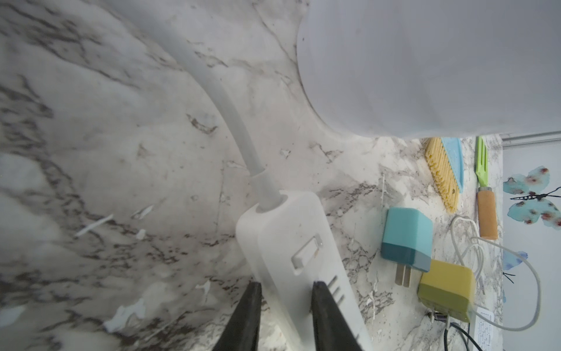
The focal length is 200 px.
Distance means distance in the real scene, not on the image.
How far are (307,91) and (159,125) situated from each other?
8.6 cm

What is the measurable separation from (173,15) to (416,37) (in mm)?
98

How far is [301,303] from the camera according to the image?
0.283ft

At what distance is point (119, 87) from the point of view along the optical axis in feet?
0.25

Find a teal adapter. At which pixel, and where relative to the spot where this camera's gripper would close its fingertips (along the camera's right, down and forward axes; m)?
(407,236), offset (0.103, -0.005, 0.068)

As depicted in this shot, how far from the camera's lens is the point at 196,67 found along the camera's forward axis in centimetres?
9.1

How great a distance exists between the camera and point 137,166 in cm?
7.9

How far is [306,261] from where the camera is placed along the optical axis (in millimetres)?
88

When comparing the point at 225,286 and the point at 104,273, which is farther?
the point at 225,286

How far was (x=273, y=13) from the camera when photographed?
0.12 m

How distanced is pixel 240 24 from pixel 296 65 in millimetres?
39

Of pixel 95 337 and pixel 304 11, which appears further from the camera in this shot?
pixel 304 11

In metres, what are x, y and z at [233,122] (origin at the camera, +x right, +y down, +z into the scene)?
(-0.025, -0.027, 0.099)

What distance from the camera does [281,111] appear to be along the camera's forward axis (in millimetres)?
118

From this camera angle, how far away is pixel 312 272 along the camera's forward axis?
0.295ft

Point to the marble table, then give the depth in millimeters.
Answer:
[121, 152], 76 millimeters

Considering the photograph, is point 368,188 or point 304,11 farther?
point 368,188

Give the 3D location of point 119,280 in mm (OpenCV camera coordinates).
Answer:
(-62, 36, 75)

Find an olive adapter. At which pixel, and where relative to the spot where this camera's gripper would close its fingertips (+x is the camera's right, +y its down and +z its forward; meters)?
(446,292), offset (0.167, 0.059, 0.106)

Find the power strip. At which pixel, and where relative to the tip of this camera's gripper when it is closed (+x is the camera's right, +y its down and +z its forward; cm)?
[291, 230], offset (0.4, -2.9, -1.1)

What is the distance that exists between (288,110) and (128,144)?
0.08 metres
